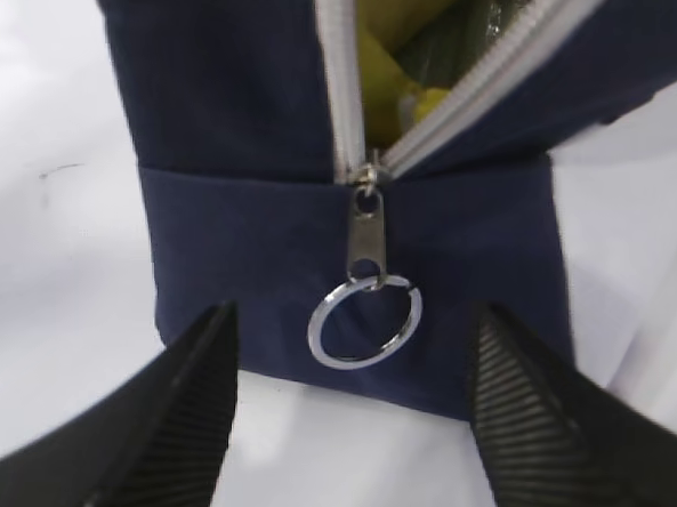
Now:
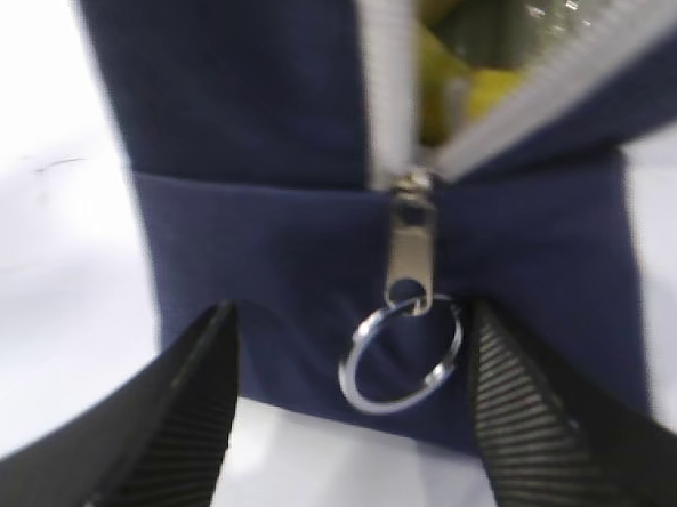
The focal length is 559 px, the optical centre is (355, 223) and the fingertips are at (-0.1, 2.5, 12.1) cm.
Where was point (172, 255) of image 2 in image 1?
[173, 238]
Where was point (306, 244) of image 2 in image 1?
[283, 226]
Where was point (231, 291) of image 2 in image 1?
[221, 271]
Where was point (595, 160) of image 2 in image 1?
[525, 162]
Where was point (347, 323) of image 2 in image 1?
[318, 293]
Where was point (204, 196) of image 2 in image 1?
[200, 185]
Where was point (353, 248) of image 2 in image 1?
[322, 229]
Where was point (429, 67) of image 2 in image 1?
[389, 85]
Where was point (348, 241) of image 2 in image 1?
[318, 223]
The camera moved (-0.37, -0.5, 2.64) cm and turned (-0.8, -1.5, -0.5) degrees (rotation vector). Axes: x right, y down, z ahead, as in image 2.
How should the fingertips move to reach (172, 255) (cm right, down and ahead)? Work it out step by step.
Match in image 1: (173, 238)
Lens distortion: small
Without the rotation = (173, 238) rotated by (0.8, 1.5, 0.5) degrees = (189, 229)
Parallax in y = 229 - 255 = -26 px
Pixels from centre = 229 - 223 = 6 px
Depth = (focal length * move down - pixels from centre * move ahead) / parallax = (559 * (-0.5) - 6 * 2.64) / (-26) = (-279.5 - 15.84) / (-26) = -295.34 / (-26) = 11.4 cm
Right of the camera = (x - centre x) * depth / focal length = (172 - 355) * 11.4 / 559 = -3.7 cm
Down from the camera = (y - centre y) * depth / focal length = (255 - 223) * 11.4 / 559 = 0.7 cm
From the fingertips = (right, down, depth) - fingertips = (-3.7, 0.7, 11.4) - (-0.1, 2.5, 12.1) = (-3.6, -1.8, -0.7) cm
Between the fingers? no
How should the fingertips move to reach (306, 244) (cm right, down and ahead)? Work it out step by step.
Match in image 1: (283, 226)
Lens distortion: small
Without the rotation = (283, 226) rotated by (0.8, 1.5, 0.5) degrees = (298, 218)
Parallax in y = 218 - 244 = -26 px
Pixels from centre = 218 - 223 = -5 px
Depth = (focal length * move down - pixels from centre * move ahead) / parallax = (559 * (-0.5) - (-5) * 2.64) / (-26) = (-279.5 - (-13.2)) / (-26) = -266.3 / (-26) = 10.2 cm
Right of the camera = (x - centre x) * depth / focal length = (306 - 355) * 10.2 / 559 = -0.9 cm
Down from the camera = (y - centre y) * depth / focal length = (244 - 223) * 10.2 / 559 = 0.4 cm
From the fingertips = (right, down, depth) - fingertips = (-0.9, 0.4, 10.2) - (-0.1, 2.5, 12.1) = (-0.8, -2.1, -1.9) cm
Between the fingers? no
